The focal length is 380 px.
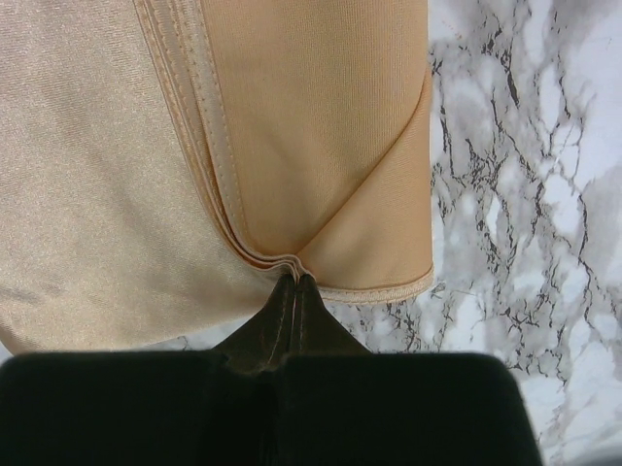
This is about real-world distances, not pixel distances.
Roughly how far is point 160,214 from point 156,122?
30 mm

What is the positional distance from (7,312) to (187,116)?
0.099 meters

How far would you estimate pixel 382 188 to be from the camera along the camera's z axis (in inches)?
4.92

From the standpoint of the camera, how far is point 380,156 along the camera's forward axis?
122 mm

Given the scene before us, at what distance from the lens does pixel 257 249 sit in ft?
0.461

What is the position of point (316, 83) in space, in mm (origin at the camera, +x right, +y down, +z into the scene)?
(1, -46, 115)

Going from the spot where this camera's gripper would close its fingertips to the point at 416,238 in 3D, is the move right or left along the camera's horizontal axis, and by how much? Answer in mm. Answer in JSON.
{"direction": "right", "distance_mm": 42}

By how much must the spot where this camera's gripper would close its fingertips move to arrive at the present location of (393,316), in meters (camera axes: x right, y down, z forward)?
(0.043, 0.018, 0.026)

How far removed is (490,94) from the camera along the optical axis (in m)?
0.136

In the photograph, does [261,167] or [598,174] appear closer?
[261,167]

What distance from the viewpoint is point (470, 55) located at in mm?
129

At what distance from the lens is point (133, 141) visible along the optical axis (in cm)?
12.0

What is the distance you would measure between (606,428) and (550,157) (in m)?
0.209

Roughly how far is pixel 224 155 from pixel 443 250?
0.323ft

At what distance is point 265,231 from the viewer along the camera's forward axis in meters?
0.138

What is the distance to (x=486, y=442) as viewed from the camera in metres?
0.029

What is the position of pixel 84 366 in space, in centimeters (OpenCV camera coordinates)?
(-2.0, 1.2, 3.3)

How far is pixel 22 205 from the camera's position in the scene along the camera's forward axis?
0.123 m

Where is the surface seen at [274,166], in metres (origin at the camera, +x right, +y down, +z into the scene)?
(-0.013, -0.023, 0.128)

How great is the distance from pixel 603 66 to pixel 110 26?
0.546ft

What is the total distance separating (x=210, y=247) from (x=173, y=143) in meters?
0.038

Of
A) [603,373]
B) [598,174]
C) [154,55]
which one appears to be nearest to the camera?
[154,55]

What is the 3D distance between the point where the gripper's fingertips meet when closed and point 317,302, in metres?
0.037

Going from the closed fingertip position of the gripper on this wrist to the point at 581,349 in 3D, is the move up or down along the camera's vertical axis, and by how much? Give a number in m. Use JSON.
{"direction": "down", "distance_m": 0.044}

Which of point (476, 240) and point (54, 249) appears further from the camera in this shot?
point (476, 240)

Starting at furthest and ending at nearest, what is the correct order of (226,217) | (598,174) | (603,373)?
(603,373) → (598,174) → (226,217)

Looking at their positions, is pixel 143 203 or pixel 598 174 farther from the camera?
pixel 598 174
